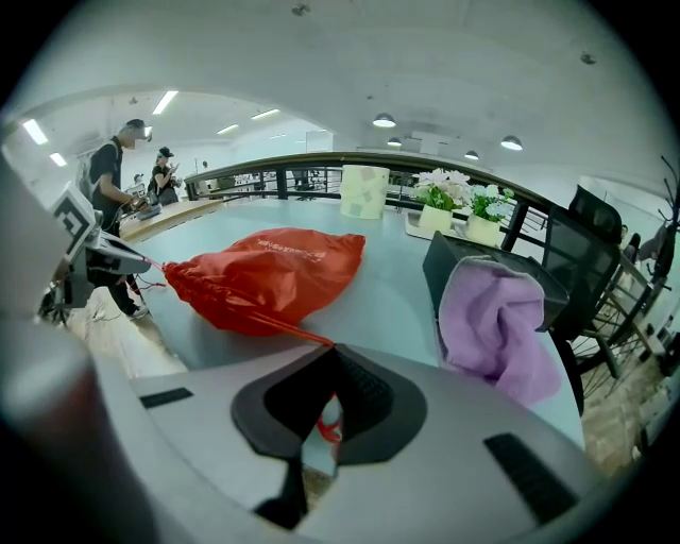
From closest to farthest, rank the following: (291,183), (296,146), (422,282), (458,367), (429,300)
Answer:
(458,367), (429,300), (422,282), (291,183), (296,146)

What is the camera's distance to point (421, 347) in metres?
0.156

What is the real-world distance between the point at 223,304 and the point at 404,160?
827mm

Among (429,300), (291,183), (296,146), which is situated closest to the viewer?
(429,300)

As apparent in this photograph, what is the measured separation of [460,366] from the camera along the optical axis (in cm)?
12.5

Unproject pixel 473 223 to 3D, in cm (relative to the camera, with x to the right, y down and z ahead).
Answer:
(40.5, -13.1, 38.8)

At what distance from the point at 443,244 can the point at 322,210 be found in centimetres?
52.7

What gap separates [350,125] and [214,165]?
4.647 m

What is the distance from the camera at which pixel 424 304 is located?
215 mm

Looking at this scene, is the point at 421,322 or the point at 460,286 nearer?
the point at 460,286

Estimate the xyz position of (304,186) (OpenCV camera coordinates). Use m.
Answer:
(-0.879, -2.064, 3.774)

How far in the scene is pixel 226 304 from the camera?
0.137 metres

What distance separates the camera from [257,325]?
142 millimetres

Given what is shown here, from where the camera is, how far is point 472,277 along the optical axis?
0.479ft

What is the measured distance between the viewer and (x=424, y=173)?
0.391 meters

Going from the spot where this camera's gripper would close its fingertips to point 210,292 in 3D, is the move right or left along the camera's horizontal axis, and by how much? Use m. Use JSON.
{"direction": "left", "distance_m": 0.124}

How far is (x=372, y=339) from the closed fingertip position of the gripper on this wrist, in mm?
81

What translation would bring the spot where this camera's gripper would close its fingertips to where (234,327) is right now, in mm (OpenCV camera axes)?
(-101, 10, 36)

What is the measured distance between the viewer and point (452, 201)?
366 mm

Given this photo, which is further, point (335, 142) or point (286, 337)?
point (335, 142)

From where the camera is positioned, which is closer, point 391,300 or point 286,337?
point 286,337

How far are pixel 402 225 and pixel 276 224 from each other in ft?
1.382

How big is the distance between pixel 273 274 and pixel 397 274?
0.690 feet

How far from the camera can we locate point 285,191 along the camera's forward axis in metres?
0.971

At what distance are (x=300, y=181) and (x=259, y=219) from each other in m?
3.984

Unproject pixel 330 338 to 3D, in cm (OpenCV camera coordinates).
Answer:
(-0.9, 7.9, 16.8)

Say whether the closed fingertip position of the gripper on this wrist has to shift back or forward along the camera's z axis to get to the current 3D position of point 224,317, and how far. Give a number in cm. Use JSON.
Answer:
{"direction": "forward", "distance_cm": 3.2}
